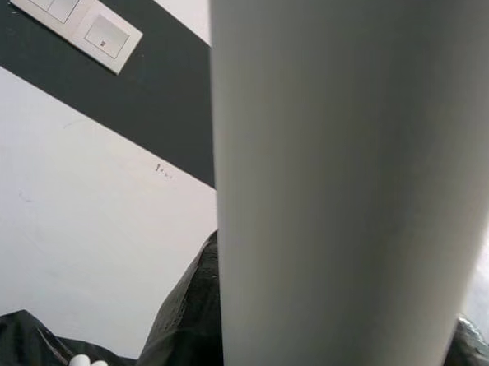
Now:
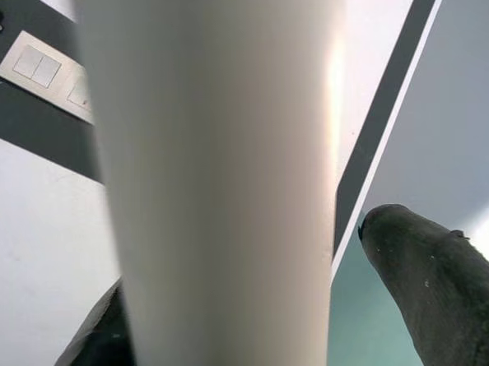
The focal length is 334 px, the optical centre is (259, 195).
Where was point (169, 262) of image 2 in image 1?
[328, 146]
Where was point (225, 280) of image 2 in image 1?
[402, 174]
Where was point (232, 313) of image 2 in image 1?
[399, 221]
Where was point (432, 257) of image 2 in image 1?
on the gripper
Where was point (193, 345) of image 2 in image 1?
[337, 259]
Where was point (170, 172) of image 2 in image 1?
[365, 13]
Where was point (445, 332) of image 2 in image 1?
on the gripper
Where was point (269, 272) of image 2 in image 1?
[461, 170]
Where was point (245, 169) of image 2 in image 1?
[468, 19]
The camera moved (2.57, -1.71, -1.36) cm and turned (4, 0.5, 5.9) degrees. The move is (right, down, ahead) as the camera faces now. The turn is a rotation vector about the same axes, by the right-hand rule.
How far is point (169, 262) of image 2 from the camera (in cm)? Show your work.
Match in image 1: (328, 146)
Lens distortion: small
Without the rotation = (328, 146) rotated by (-4, -0.5, -5.9) degrees = (320, 163)
Shift in x = 320 - 169 = 151 px
Pixels from centre = 320 - 259 = 61 px
Depth = (focal length * move right - pixels from centre * move ahead) / shift = (334 * 2.57 - 61 * (-1.36)) / 151 = (858.38 - (-82.96)) / 151 = 941.34 / 151 = 6.2 cm
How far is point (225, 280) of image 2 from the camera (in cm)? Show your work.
Match in image 1: (402, 174)
Lens distortion: small
Without the rotation = (402, 174) rotated by (-4, -0.5, -5.9) degrees = (396, 183)
Shift in x = 396 - 225 = 171 px
Pixels from centre = 396 - 259 = 137 px
Depth = (focal length * move right - pixels from centre * move ahead) / shift = (334 * 2.57 - 137 * (-1.36)) / 171 = (858.38 - (-186.32)) / 171 = 1044.7 / 171 = 6.1 cm
